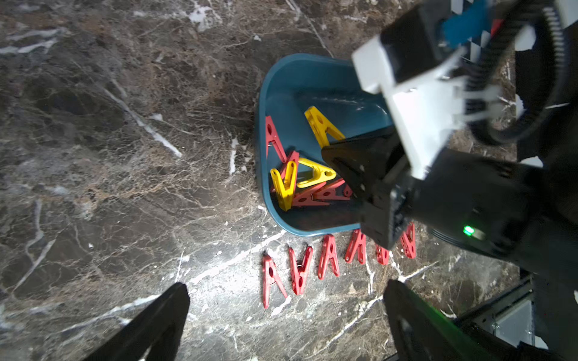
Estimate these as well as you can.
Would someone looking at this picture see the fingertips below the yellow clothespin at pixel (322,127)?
Yes.
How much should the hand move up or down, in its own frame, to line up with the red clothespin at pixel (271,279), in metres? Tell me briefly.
Move the gripper 0.124 metres down.
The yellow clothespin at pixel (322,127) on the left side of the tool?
no
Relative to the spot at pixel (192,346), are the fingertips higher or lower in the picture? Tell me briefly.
In the picture, the fingertips appear higher than the spot at pixel (192,346).
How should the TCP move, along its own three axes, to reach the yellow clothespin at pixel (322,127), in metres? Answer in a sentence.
It's 0.042 metres to the right, 0.032 metres up and 0.157 metres forward in the gripper's frame.
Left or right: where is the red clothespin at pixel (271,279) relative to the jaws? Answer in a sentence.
To bring the tool in line with the red clothespin at pixel (271,279), nudge it left.
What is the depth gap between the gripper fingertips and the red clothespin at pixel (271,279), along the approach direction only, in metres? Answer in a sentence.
Measured along the approach axis, the fingertips are short of the red clothespin at pixel (271,279) by 0.101 metres.
